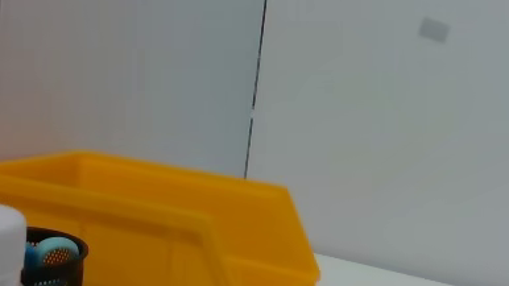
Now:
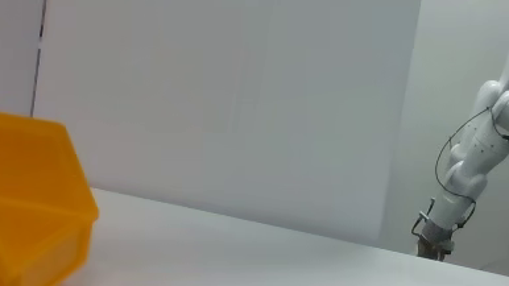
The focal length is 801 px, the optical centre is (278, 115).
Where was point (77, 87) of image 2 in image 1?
[287, 153]
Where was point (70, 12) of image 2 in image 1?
[281, 82]
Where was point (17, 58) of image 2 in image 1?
[233, 126]
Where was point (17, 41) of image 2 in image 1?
[234, 110]
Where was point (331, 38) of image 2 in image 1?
out of view
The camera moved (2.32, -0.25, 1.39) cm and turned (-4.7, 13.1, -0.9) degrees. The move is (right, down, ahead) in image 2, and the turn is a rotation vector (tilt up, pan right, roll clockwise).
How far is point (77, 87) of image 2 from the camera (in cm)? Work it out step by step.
In image 1: (287, 153)
Lens distortion: small
Corrected for the turn = (287, 153) rotated by (4.7, -13.1, 0.9) degrees = (101, 86)
Disparity in x = 101 − 77 = 24 px
Pixels from centre = 101 − 278 = -177 px
Depth = (focal length × move right − pixels from centre × move ahead) ÷ disparity = (801 × 2.32 − (-177) × 1.39) ÷ 24 = (1858.32 − (-246.03)) ÷ 24 = 2104.35 ÷ 24 = 87.7 cm
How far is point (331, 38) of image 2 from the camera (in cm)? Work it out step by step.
In image 1: out of view, so can't triangulate
Depth ≈ 83.8 cm
